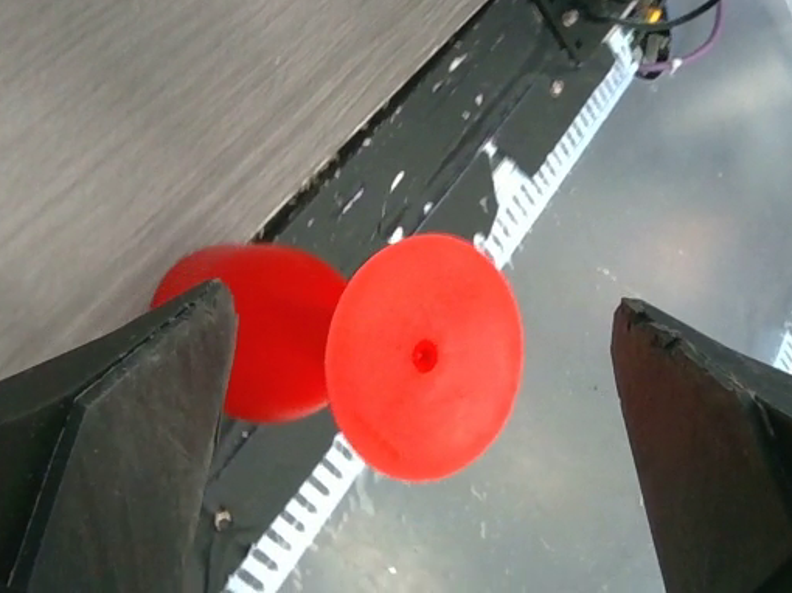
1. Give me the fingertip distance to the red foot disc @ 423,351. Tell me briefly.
It's 64 millimeters.
